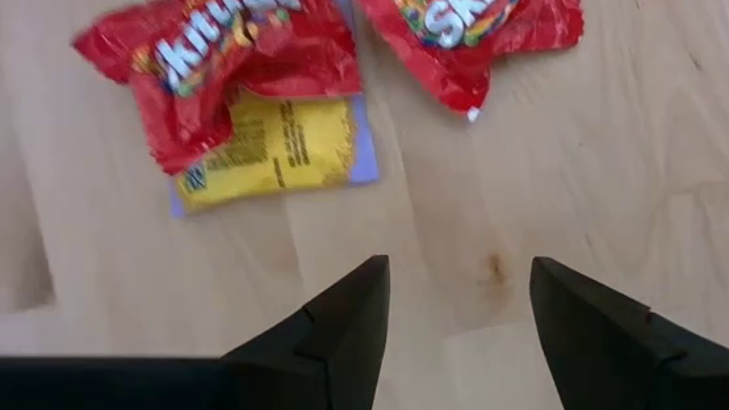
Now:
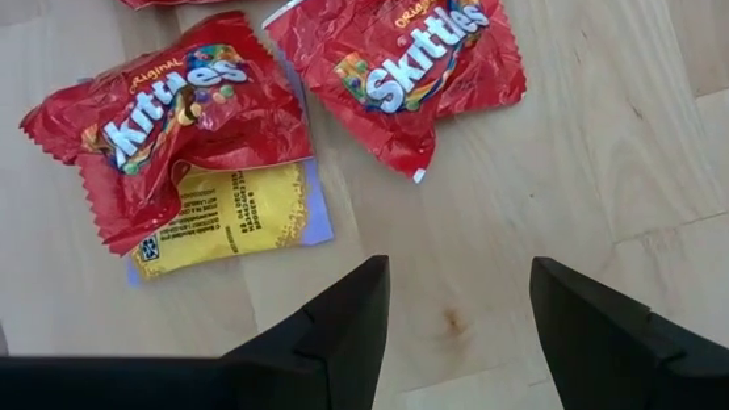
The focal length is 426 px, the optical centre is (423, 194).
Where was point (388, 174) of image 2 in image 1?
[440, 111]
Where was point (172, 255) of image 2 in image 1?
[219, 186]
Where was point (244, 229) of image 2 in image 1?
[292, 162]
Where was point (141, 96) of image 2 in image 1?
[196, 16]
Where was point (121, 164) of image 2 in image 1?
[174, 86]
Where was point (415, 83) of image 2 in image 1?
[476, 17]
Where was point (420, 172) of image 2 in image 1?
[474, 112]
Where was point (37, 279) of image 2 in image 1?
[80, 207]
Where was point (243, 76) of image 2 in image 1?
[297, 3]
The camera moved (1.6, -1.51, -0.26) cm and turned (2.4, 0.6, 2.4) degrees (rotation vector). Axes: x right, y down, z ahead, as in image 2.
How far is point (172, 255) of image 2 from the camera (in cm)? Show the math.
In image 1: (219, 186)
Lens distortion: small
With the camera's turn undone = (219, 186) rotated by (-2.4, -0.6, -2.4) degrees = (214, 213)
Disparity in x = 214 - 172 = 42 px
Pixels from centre = 214 - 423 = -209 px
Depth = (focal length * move right - pixels from centre * move ahead) / disparity = (426 * 1.6 - (-209) * (-0.26)) / 42 = (681.6 - 54.34) / 42 = 627.26 / 42 = 14.9 cm
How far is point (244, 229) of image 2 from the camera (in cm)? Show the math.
In image 1: (292, 162)
Lens distortion: small
With the camera's turn undone = (292, 162) rotated by (-2.4, -0.6, -2.4) degrees = (287, 185)
Disparity in y = 185 - 229 = -44 px
Pixels from centre = 185 - 194 = -9 px
Depth = (focal length * move down - pixels from centre * move ahead) / disparity = (426 * (-1.51) - (-9) * (-0.26)) / (-44) = (-643.26 - 2.34) / (-44) = -645.6 / (-44) = 14.7 cm
